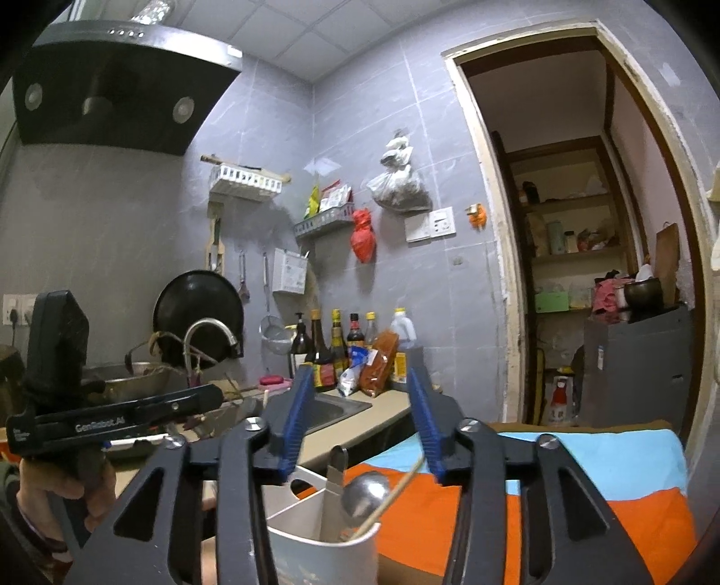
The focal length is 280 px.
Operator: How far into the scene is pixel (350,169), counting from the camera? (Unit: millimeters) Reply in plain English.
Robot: Measured from the camera, pixel (350,169) is 1059 mm away.
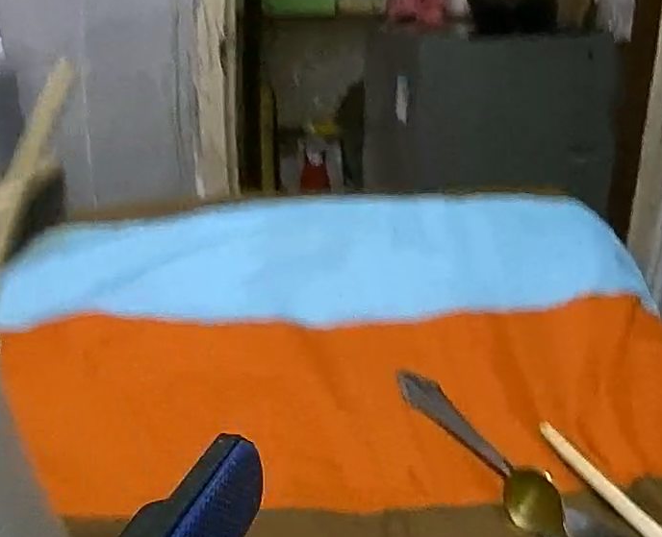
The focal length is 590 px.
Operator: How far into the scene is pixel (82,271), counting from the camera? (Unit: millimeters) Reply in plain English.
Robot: Measured from the camera, pixel (82,271) is 405 mm away.
